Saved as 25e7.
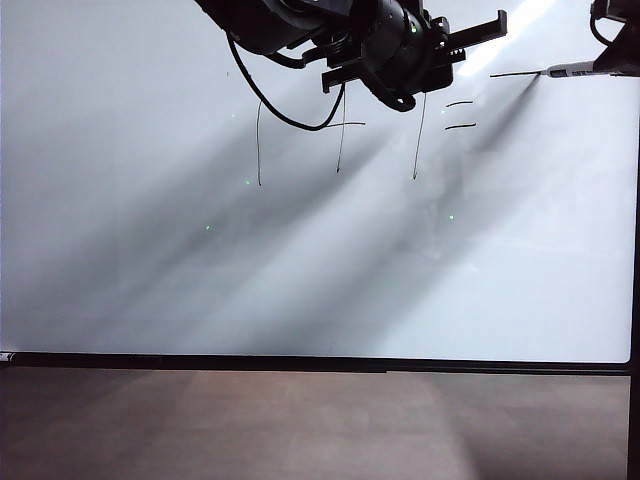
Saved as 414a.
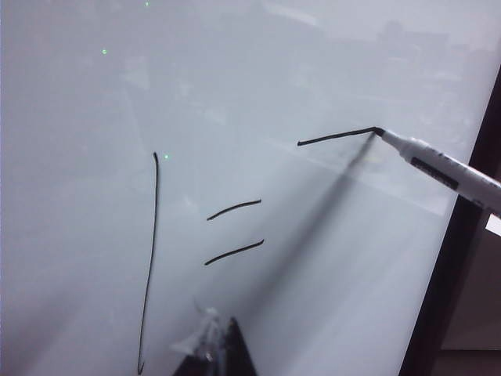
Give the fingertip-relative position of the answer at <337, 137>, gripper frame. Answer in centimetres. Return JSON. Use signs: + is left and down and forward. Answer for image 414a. {"left_cm": -5.6, "down_cm": -0.3, "forward_cm": 13.6}
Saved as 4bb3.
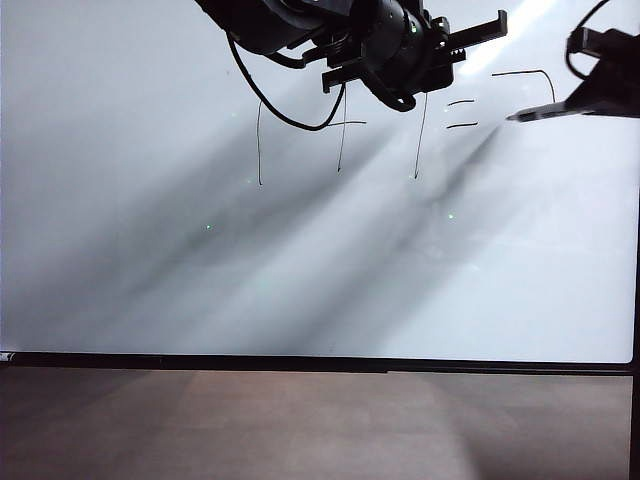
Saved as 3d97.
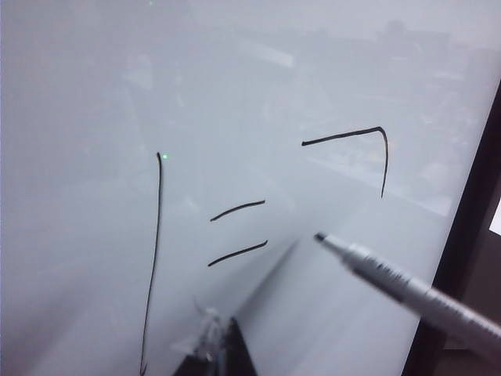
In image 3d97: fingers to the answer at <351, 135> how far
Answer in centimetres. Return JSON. {"result_cm": 15.2}
